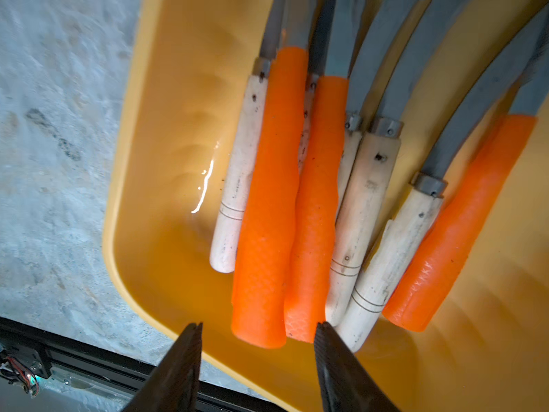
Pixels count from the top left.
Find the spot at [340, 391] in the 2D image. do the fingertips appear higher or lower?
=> higher
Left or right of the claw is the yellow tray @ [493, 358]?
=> right
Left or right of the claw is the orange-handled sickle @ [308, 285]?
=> right
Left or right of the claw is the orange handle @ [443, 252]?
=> right
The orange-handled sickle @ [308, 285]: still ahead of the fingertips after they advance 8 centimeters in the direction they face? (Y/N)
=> N
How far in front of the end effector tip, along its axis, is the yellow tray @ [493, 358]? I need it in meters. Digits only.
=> 0.028
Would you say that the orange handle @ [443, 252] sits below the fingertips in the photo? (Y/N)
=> N
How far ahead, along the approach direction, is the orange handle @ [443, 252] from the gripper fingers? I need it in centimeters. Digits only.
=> 5.9
